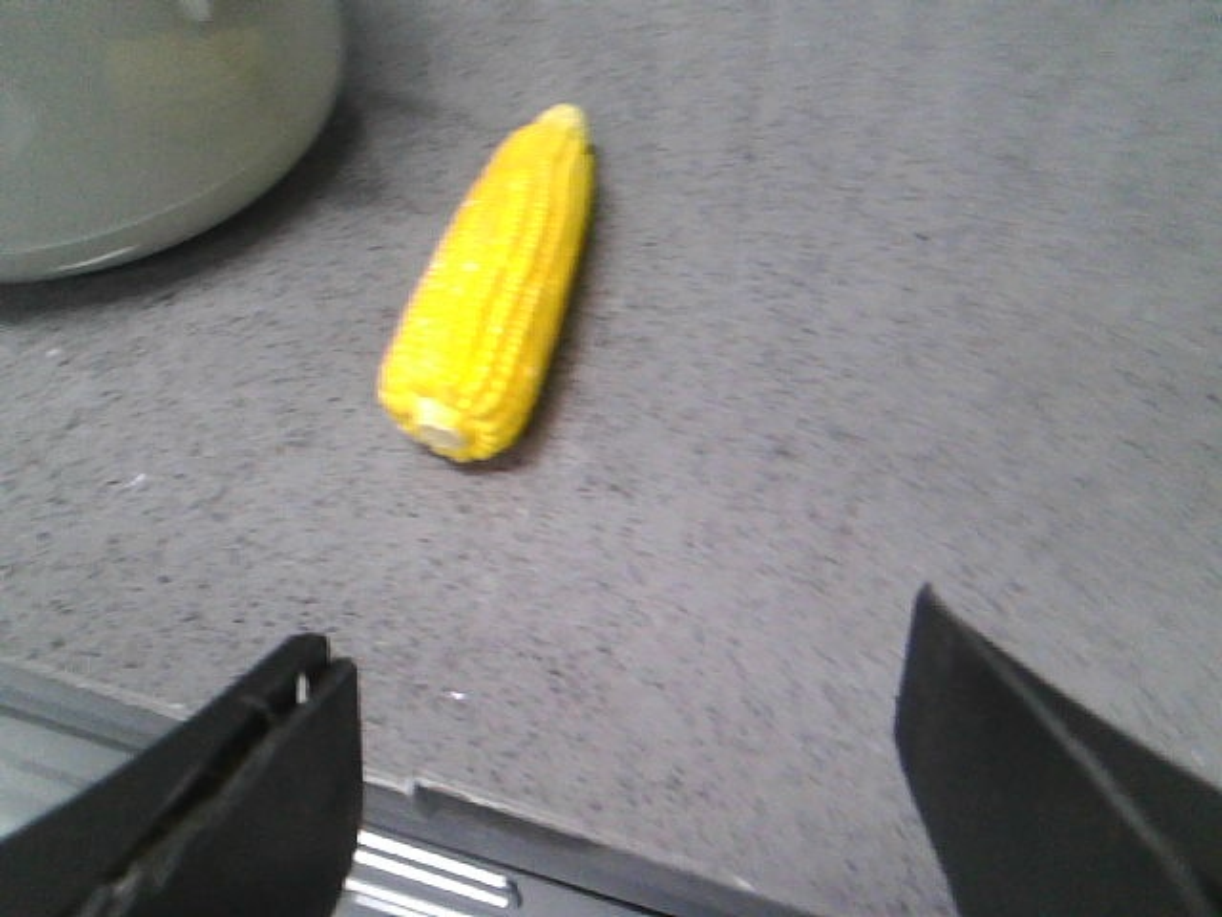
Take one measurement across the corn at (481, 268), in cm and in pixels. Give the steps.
True size ≈ 4.9 cm
Endpoints: (437, 248), (564, 305)
Apparent size = √((564 - 437)² + (305 - 248)²) = 139 px
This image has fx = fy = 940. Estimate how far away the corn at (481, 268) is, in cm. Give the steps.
Depth = focal length · true size / apparent size = 940 · 4.9 / 139 = 33.1 cm
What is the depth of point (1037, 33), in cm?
49.4
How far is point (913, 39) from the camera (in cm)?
49.0
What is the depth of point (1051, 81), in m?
0.47
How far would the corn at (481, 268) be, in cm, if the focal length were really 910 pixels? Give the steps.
Depth = focal length · true size / apparent size = 910 · 4.9 / 139 = 32.1 cm
